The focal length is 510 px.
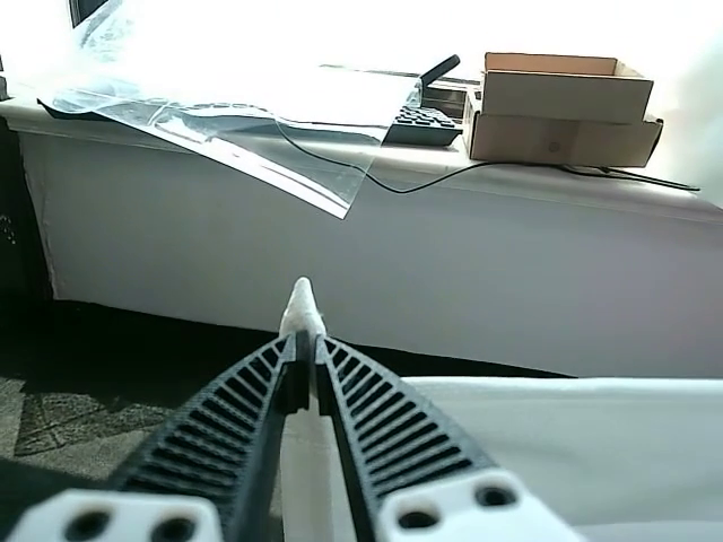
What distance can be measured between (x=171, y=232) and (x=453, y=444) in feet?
3.049

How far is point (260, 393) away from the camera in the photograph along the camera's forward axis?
0.351 feet

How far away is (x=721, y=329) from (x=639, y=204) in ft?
0.875

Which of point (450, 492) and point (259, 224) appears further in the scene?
point (259, 224)

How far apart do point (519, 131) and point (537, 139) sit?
2.8cm

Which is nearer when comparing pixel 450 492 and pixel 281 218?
pixel 450 492

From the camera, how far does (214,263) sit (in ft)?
3.139

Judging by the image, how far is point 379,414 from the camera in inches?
3.74

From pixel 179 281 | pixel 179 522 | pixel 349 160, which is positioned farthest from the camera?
pixel 179 281

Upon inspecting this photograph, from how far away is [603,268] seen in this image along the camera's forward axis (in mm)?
784

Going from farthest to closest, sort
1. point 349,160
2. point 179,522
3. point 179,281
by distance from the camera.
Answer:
1. point 179,281
2. point 349,160
3. point 179,522

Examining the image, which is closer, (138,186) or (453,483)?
(453,483)

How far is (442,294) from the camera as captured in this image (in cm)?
87.1

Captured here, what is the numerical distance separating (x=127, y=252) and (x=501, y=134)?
71.2 centimetres

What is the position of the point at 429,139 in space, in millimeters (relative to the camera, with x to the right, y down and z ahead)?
(123, -187, 782)

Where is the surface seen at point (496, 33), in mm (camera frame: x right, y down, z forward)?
(254, -396, 891)

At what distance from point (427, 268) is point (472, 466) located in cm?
78.1

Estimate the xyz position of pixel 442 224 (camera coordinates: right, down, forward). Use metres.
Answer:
(0.147, -0.061, 0.811)

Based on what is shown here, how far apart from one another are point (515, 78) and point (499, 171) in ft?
0.405

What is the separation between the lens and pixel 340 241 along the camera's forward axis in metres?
0.869

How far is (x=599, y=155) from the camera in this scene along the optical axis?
70.3cm

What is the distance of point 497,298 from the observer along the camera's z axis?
0.852m

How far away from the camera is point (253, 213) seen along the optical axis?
2.910 ft
